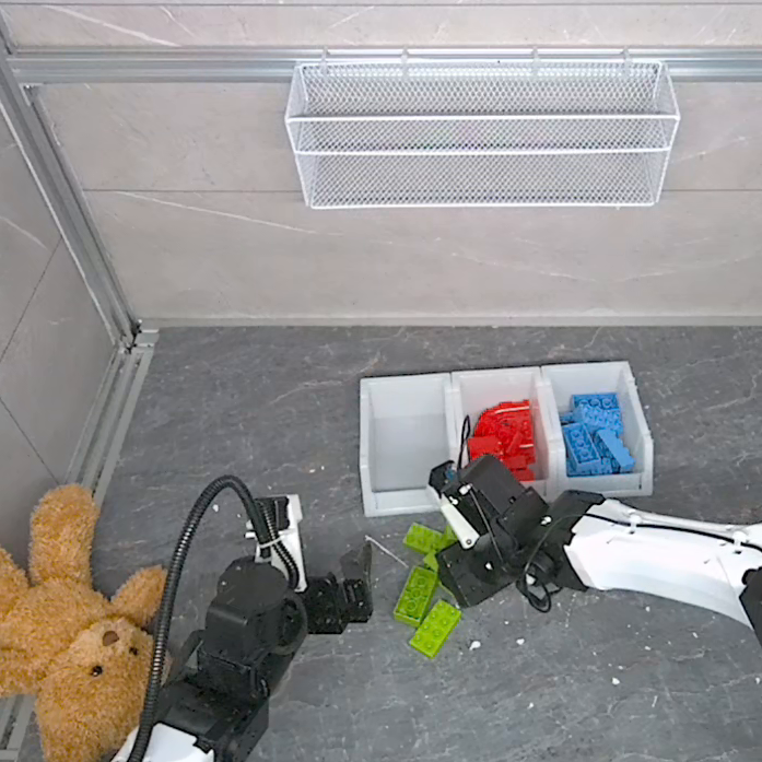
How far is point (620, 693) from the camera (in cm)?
87.5
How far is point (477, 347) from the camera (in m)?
1.21
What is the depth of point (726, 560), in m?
0.56
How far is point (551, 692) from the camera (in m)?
0.88
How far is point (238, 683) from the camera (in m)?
0.65
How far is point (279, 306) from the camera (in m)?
1.26
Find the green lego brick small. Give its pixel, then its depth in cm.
(433, 637), 90.8 cm
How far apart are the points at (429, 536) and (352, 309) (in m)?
0.43
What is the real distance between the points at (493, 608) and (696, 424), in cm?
40.0
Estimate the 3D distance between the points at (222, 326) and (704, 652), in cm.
83.4
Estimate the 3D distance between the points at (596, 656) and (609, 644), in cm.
2.2
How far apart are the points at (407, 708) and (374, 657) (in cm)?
6.9
